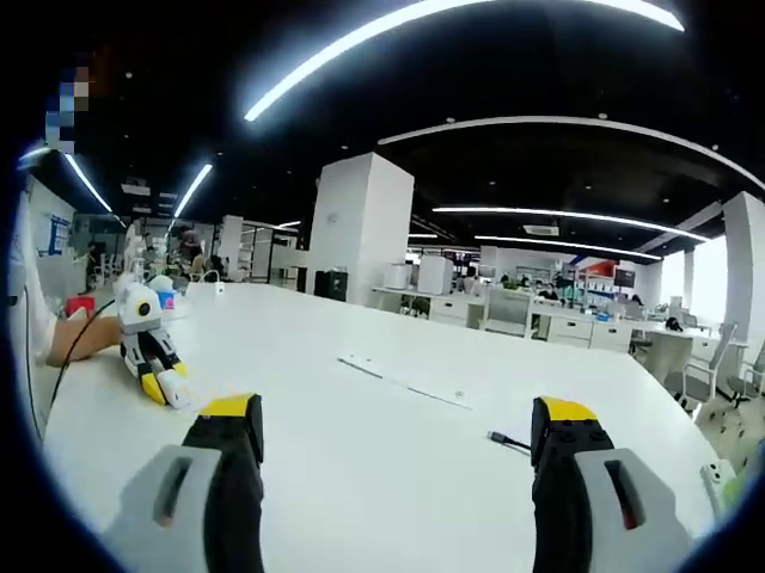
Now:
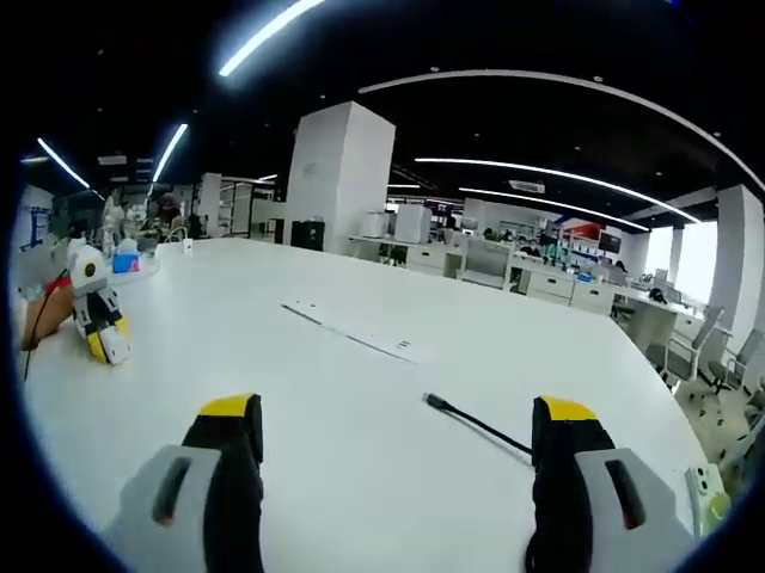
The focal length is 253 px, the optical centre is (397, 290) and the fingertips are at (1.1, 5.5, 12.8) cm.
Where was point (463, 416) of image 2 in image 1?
[521, 446]
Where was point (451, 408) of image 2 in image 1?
[510, 441]
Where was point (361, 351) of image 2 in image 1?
[420, 400]
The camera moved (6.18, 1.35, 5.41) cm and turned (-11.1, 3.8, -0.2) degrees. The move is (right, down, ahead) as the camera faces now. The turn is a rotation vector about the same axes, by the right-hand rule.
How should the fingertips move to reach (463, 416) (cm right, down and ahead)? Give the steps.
Match in image 1: (521, 446)
Lens distortion: too large to triangulate
Estimated depth ~ 21.2 cm
Right of the camera ~ 6.2 cm
Down from the camera ~ 11.9 cm
From the fingertips = (right, down, depth) - fingertips = (6.2, 11.9, 21.2) - (1.1, 5.5, 12.8) = (5.1, 6.4, 8.4) cm
Between the fingers? no
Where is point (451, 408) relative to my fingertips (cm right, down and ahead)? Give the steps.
Match in image 1: (510, 441)
Lens distortion: too large to triangulate
Estimated depth ~ 22.2 cm
Right of the camera ~ 5.2 cm
Down from the camera ~ 11.5 cm
From the fingertips = (right, down, depth) - fingertips = (5.2, 11.5, 22.2) - (1.1, 5.5, 12.8) = (4.1, 6.0, 9.4) cm
Between the fingers? no
